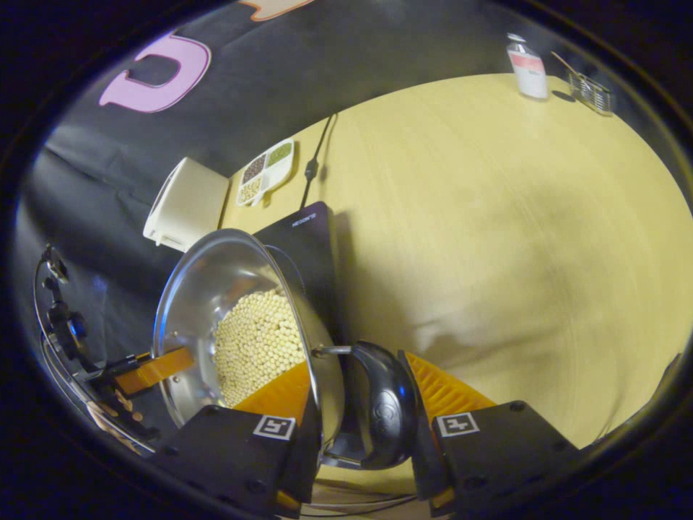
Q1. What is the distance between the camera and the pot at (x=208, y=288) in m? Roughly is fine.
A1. 0.25 m

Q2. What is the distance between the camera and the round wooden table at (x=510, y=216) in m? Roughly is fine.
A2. 0.20 m

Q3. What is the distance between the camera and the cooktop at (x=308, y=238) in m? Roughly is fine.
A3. 0.25 m

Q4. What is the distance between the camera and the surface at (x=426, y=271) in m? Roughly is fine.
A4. 0.23 m

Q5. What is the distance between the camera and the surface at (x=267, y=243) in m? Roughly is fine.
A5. 0.28 m

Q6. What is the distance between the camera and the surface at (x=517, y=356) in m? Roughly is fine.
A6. 0.15 m

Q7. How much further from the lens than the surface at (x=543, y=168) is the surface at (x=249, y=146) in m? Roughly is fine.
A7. 0.28 m

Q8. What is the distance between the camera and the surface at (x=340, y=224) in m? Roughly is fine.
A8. 0.31 m

